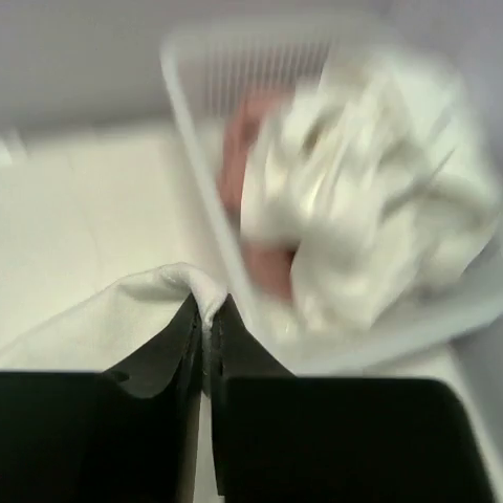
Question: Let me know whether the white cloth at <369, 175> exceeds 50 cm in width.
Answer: No.

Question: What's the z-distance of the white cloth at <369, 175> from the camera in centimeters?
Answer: Somewhere near 31.3 cm.

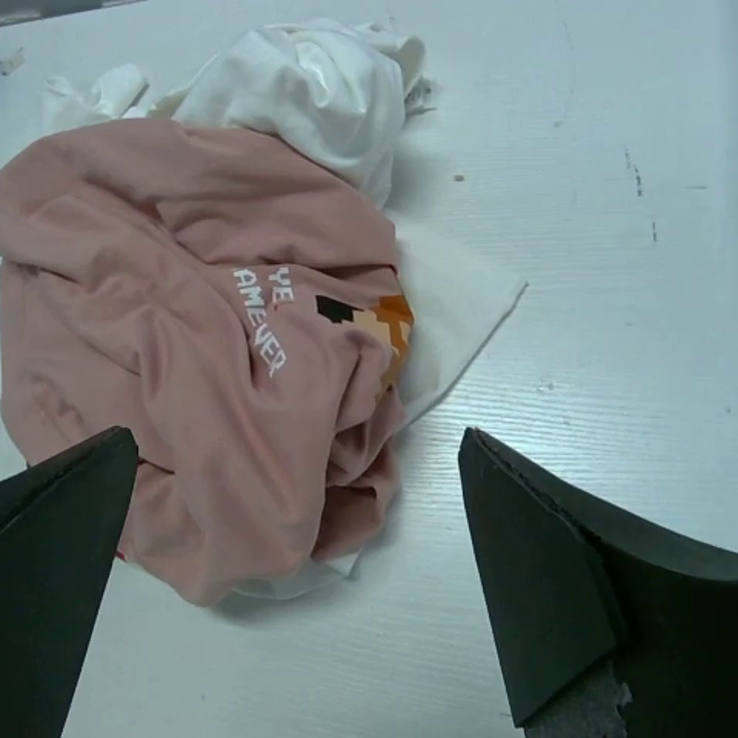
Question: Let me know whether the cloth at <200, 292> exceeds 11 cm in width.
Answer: Yes.

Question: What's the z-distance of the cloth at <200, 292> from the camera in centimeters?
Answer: Somewhere near 36.0 cm.

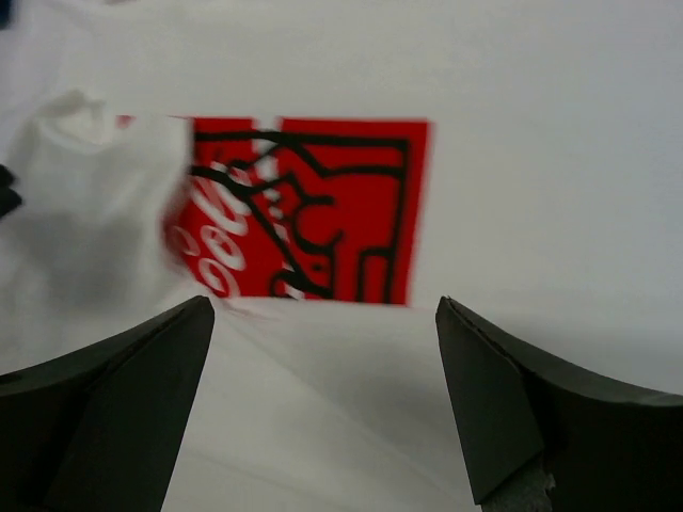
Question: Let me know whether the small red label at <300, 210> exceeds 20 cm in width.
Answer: No.

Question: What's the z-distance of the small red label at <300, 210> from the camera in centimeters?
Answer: Somewhere near 26.8 cm.

